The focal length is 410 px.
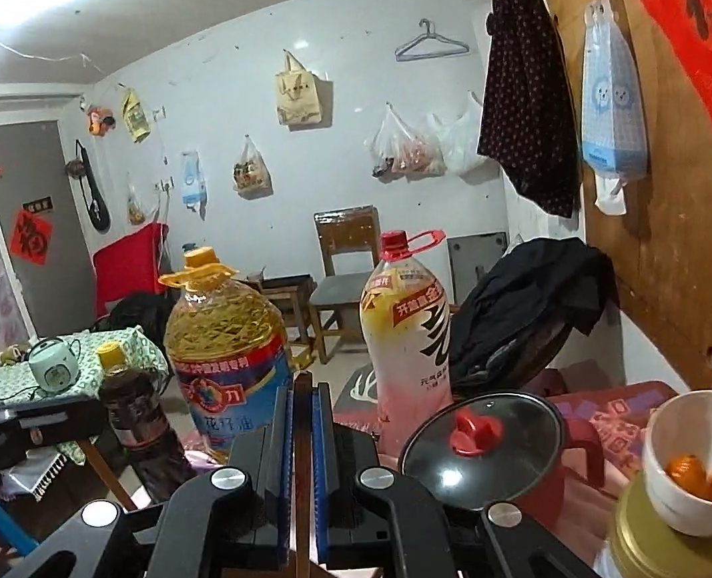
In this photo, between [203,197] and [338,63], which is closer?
[338,63]

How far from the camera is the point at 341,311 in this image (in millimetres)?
2406

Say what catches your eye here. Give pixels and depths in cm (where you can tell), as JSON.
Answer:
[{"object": "red pot", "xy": [487, 458], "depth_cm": 33.9}, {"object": "chopstick", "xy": [301, 535]}]

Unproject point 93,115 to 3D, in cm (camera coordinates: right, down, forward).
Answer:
(-188.1, -130.8, 236.7)

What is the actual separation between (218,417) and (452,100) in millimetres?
2192

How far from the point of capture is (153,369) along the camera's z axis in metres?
1.887

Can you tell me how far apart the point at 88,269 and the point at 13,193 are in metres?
0.888

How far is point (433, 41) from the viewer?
2.024 m

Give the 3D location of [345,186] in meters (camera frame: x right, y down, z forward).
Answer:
(-0.053, -0.616, 2.415)

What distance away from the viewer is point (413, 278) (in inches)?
17.87

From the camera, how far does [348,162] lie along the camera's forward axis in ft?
7.746

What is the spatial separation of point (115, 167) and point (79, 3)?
1.500 metres

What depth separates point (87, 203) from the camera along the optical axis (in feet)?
8.527

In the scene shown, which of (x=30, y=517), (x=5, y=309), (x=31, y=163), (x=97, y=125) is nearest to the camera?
(x=30, y=517)

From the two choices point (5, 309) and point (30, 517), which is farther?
point (5, 309)

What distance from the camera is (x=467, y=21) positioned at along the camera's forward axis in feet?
6.366

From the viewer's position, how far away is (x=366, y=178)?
2.382m

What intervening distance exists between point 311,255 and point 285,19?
152.5 cm
